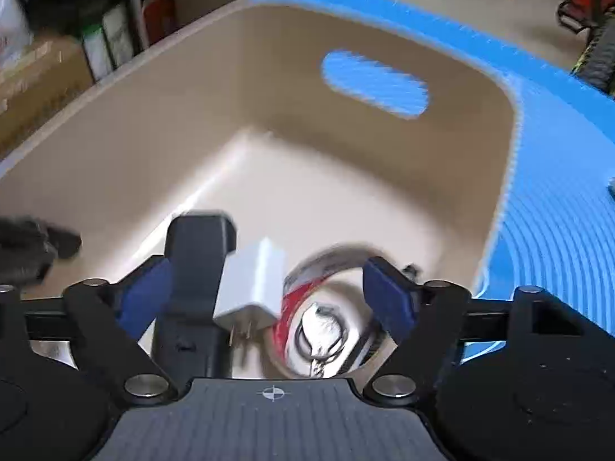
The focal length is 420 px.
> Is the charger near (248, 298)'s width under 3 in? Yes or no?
Yes.
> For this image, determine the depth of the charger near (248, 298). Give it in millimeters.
213 mm.
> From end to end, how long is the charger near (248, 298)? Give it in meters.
0.057 m.
